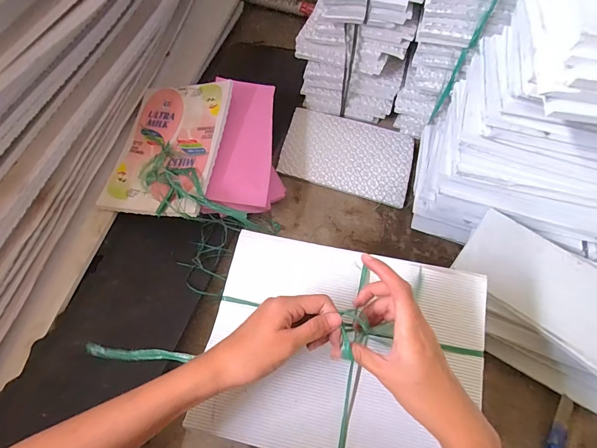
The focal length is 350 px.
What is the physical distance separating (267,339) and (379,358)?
9.5cm

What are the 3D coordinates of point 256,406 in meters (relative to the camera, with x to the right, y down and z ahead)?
(-0.042, 0.178, 0.341)

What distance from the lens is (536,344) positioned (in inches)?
22.28

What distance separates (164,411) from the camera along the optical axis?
254mm

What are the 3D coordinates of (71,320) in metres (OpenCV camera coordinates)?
(-0.350, 0.148, 0.520)

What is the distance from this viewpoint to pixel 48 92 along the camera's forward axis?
557 millimetres

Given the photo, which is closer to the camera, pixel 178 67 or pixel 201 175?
pixel 201 175

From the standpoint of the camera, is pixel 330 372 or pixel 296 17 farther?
pixel 296 17

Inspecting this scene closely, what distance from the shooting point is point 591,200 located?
540 mm

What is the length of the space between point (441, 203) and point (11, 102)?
716 millimetres

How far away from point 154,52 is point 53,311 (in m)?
0.54

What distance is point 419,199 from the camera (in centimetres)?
66.4

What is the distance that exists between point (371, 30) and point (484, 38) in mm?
185

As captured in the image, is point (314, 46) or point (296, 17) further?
point (296, 17)

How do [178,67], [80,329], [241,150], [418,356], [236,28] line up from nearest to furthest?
[418,356] → [80,329] → [241,150] → [178,67] → [236,28]

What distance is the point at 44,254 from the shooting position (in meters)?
0.54

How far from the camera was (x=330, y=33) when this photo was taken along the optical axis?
2.145ft

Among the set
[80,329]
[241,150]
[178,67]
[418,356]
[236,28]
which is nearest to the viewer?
[418,356]

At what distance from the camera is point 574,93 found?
0.36 meters

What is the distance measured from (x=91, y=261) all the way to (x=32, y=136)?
8.79 inches

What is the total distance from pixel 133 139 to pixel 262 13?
19.60 inches

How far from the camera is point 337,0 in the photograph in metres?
0.58

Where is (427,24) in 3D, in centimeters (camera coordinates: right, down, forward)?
(20.9, -32.6, 58.8)
